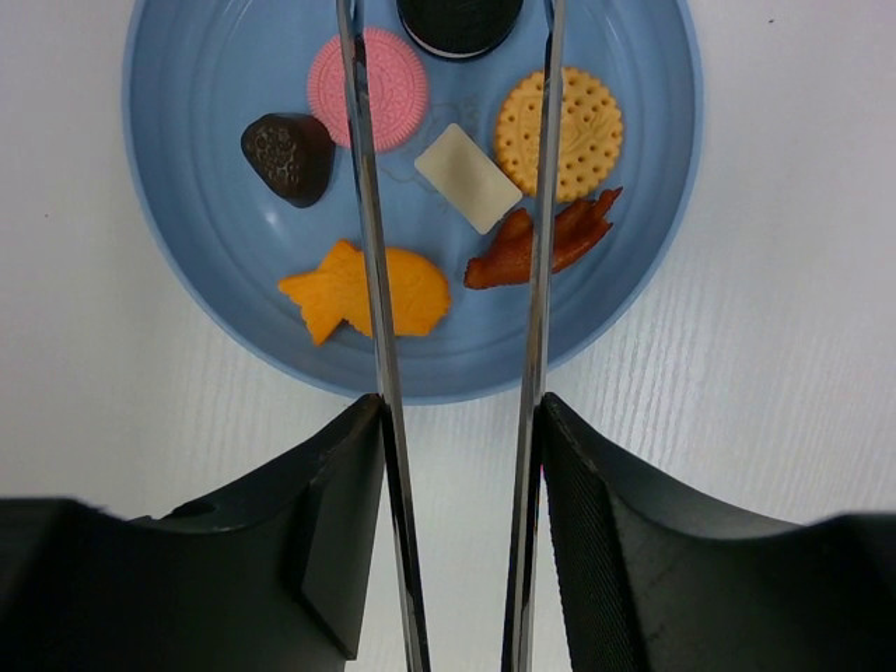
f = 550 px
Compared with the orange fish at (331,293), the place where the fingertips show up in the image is lower.
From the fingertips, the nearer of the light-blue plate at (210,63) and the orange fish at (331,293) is the orange fish.
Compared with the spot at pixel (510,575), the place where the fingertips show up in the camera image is higher.
